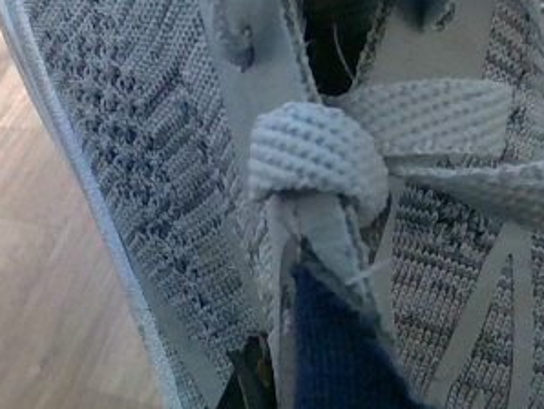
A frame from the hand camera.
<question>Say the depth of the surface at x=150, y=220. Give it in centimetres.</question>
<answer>10.9 centimetres</answer>
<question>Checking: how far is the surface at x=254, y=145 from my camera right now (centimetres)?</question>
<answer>7.3 centimetres</answer>
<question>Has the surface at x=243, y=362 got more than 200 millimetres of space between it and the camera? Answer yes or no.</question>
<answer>no</answer>
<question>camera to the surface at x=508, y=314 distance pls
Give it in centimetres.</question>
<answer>9.5 centimetres</answer>
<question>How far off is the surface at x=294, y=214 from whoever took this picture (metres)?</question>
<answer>0.071 metres</answer>
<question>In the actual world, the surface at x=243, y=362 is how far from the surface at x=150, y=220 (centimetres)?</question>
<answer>3.7 centimetres</answer>
